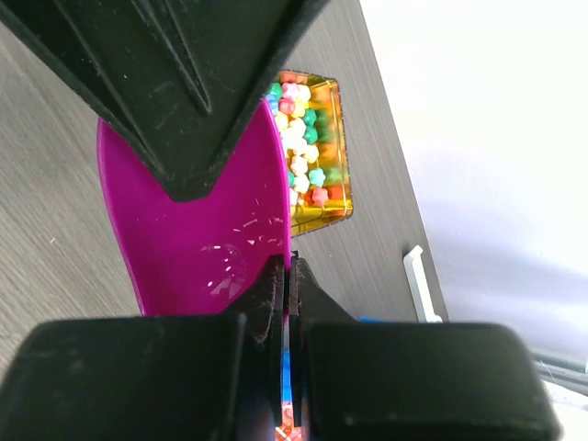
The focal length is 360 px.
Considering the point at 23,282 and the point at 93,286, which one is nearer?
the point at 23,282

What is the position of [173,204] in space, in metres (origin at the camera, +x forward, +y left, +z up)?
(0.140, 0.048, 0.006)

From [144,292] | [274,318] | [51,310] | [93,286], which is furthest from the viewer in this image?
[93,286]

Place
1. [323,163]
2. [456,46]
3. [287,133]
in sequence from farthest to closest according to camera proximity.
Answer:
[456,46] > [323,163] > [287,133]

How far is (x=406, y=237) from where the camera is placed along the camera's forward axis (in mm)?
656

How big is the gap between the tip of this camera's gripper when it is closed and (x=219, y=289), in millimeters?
34

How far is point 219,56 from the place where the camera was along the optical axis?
82mm

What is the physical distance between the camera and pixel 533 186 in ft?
1.791

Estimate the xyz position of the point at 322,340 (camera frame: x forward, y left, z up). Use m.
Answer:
(0.035, -0.003, -0.012)

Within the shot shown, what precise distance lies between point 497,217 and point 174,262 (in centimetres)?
60.4

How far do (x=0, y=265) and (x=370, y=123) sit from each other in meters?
0.493

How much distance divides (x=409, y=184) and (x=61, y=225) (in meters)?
0.557

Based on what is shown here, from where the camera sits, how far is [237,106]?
9.2cm

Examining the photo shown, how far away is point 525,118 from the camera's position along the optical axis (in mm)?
503

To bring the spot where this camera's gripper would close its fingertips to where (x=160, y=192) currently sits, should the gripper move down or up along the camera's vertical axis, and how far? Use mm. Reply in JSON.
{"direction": "up", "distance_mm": 28}

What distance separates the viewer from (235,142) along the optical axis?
101 millimetres

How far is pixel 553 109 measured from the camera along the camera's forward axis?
47.8 cm

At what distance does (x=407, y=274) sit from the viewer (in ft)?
2.145

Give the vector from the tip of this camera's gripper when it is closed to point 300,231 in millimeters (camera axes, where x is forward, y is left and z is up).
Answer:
(255, -9, 5)

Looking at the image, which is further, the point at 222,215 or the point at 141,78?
the point at 222,215

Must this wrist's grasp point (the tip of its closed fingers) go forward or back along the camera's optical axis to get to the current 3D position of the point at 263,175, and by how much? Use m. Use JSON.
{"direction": "back", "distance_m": 0.019}

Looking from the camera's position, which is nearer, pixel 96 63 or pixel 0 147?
pixel 96 63

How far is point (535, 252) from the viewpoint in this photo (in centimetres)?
60.0

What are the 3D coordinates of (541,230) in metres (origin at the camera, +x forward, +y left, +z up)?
(0.574, -0.397, -0.016)

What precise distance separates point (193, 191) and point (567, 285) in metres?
0.697

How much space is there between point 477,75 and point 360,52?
172 mm

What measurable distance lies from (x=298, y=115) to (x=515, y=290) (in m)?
0.532
